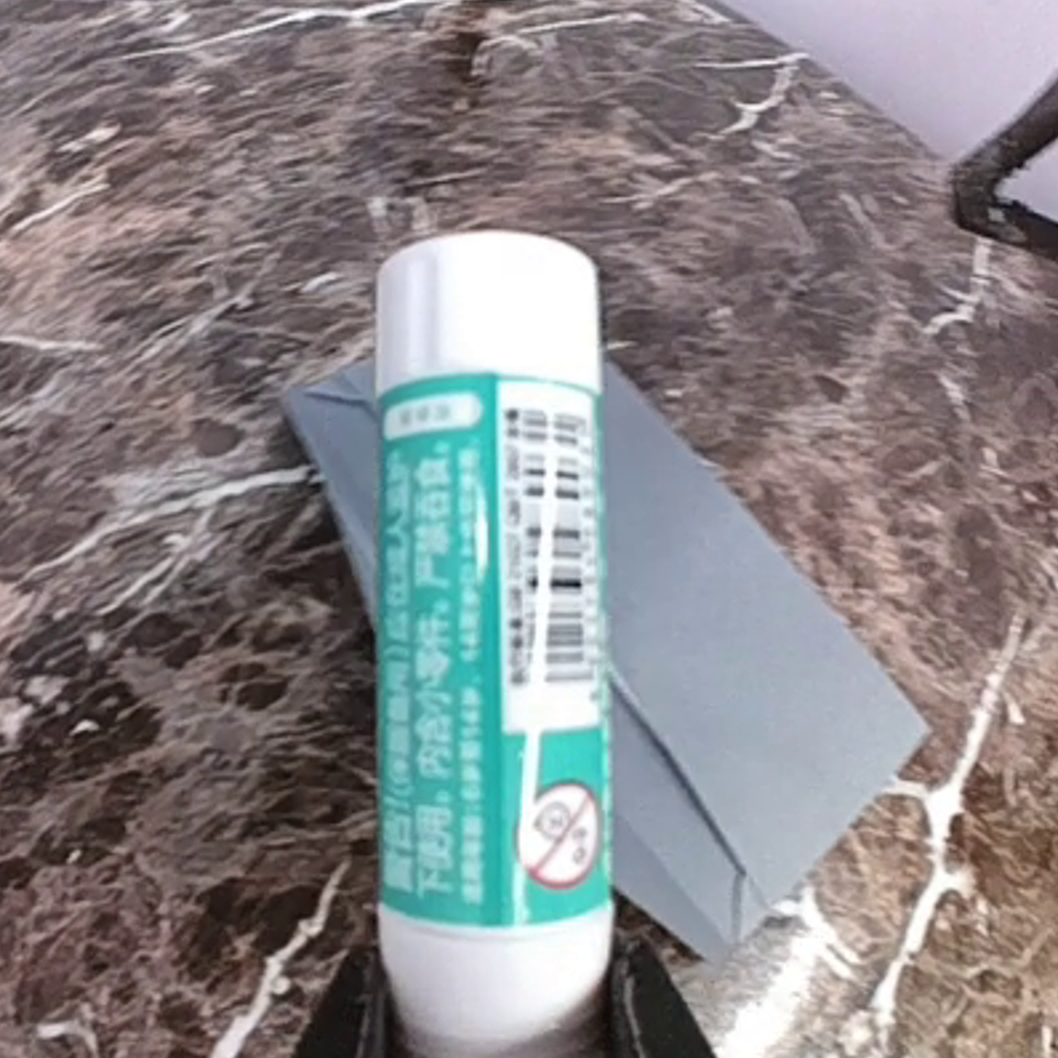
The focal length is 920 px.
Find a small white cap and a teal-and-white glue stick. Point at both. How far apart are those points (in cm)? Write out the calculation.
Small white cap: at (467, 302), depth ≈ 8.6 cm
Teal-and-white glue stick: at (491, 630), depth ≈ 8.1 cm
Offset across the image ≈ 3.0 cm
Depth offset = 8.6 - 8.1 = 0.5 cm
Distance = √(offset across the image² + depth offset²) = √(3.0² + 0.5²) = 3.0 cm
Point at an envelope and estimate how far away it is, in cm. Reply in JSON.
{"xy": [763, 728], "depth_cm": 26.8}
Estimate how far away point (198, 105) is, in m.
0.375
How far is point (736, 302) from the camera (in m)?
0.382
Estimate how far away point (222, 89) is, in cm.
38.6
